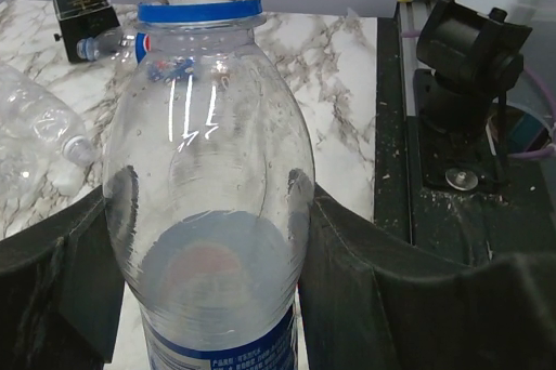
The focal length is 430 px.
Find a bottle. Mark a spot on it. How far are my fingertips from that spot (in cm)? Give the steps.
Where the fingertips would meet: pixel (213, 183), depth ≈ 14.9 cm
Bottle: pixel (208, 162), depth ≈ 9.2 cm
Ahead = object depth - fingertip depth = 9.2 - 14.9 = -5.7 cm
Right of the fingertips ≈ 0.1 cm
Down from the fingertips ≈ -1.2 cm
Straight-line distance = √(ahead² + right² + down²) = √((-5.7)² + 0.1² + (-1.2)²) = 5.8 cm
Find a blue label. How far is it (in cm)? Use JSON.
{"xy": [266, 361], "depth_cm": 11.3}
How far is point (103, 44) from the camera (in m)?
0.610
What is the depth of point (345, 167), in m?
0.453
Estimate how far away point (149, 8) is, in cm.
9.5
